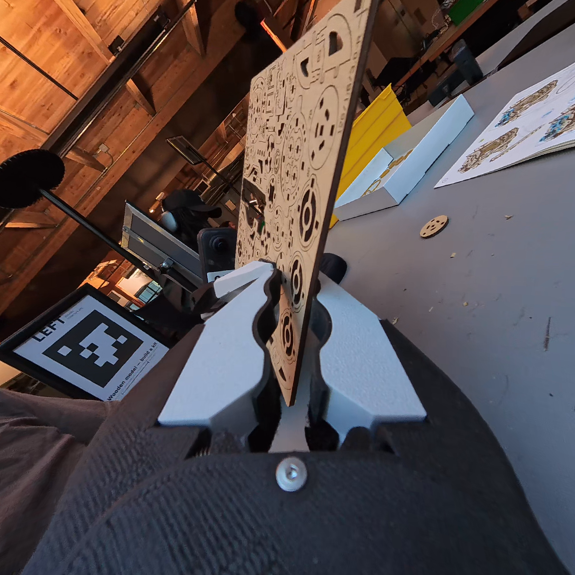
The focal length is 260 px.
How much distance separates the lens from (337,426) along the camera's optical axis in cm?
7.1

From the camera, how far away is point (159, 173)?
5.04 meters

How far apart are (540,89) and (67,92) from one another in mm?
4608

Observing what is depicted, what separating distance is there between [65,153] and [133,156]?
1.44m

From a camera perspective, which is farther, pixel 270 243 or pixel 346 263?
pixel 346 263

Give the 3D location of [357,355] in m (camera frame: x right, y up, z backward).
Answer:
(0.022, -0.021, -0.080)

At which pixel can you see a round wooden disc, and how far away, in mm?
(434, 226), 234 mm

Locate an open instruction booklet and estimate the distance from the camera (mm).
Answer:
[532,127], 219 mm

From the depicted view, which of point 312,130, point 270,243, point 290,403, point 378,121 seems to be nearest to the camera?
point 312,130

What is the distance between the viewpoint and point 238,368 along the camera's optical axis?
0.251 ft

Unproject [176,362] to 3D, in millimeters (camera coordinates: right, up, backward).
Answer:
(-33, -23, -80)

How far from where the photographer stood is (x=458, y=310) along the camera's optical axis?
15.5 cm

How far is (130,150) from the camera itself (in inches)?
181.20

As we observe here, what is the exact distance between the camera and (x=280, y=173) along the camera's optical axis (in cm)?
14.7

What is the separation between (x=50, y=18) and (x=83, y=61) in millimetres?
568

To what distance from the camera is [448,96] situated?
0.50 m

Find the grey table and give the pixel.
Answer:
(491,317)

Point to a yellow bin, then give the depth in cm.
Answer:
(372, 131), 51.2 cm

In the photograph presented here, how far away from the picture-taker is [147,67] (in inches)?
158.73

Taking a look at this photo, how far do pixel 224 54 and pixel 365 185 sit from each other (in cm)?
558.9

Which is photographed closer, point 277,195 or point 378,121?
point 277,195

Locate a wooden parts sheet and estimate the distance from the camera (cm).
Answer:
(305, 131), 12.0 cm

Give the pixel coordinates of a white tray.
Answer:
[406, 161]
